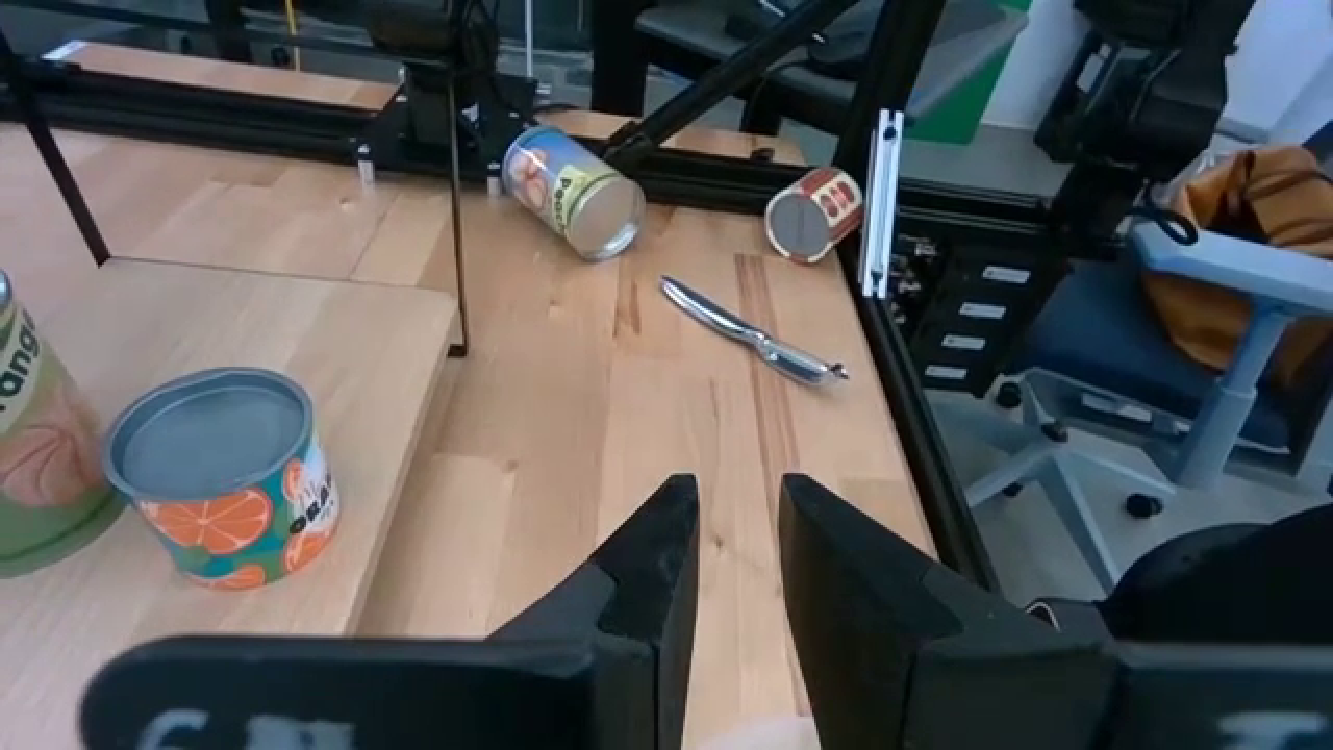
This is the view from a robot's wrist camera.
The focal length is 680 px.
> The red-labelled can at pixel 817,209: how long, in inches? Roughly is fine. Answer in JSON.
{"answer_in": 3}
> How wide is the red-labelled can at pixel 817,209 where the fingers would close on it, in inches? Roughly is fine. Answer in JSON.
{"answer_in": 2}
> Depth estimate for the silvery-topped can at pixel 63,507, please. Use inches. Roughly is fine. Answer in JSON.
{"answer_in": 10}
